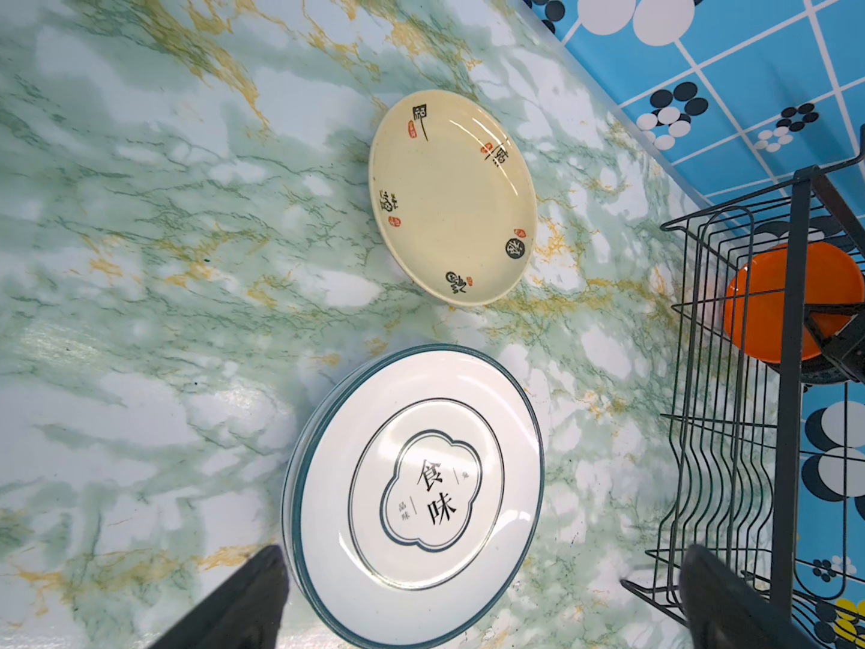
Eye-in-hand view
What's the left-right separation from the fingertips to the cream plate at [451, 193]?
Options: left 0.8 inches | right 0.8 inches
left 0.8 inches
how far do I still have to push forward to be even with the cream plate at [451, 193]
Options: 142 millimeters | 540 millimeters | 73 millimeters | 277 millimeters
277 millimeters
